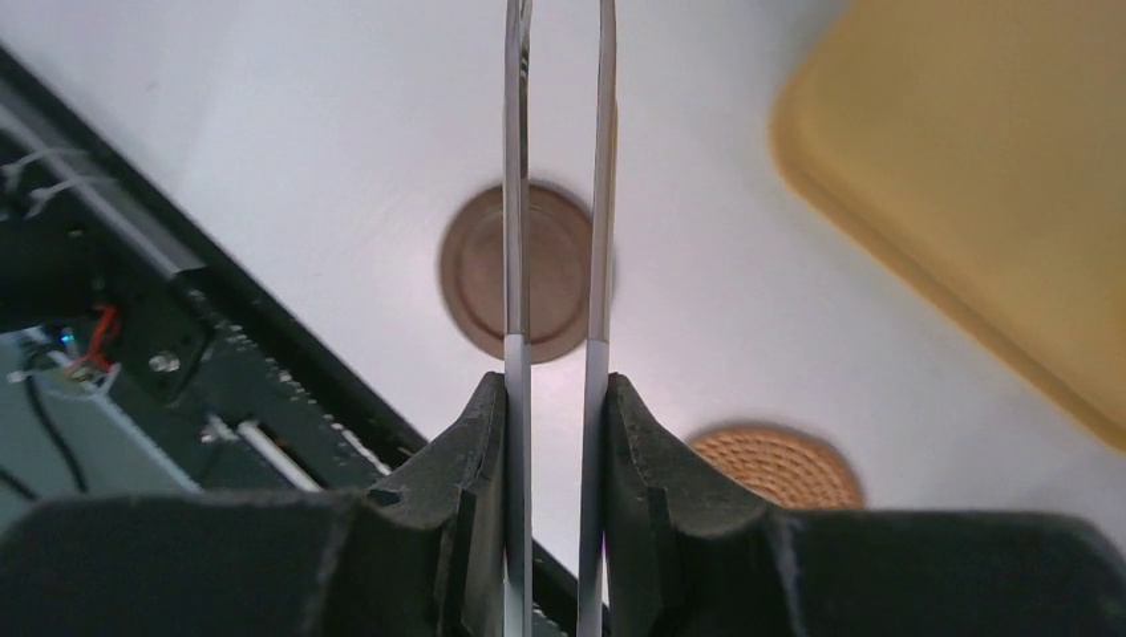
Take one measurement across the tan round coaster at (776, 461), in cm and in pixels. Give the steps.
Real span ≈ 7.8 cm
Edge pixels: (696, 439), (860, 493)
Span in pixels = sqrt((860 - 696)^2 + (493 - 439)^2) = 173 px
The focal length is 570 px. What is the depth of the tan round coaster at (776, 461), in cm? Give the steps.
Distance from the camera = focal length * real span / span in pixels = 570 * 7.8 / 173 = 25.7 cm
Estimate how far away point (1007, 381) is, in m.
0.239
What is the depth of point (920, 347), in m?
0.245
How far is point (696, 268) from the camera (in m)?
0.264
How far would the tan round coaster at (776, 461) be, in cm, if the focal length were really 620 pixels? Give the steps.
Distance from the camera = focal length * real span / span in pixels = 620 * 7.8 / 173 = 28.0 cm
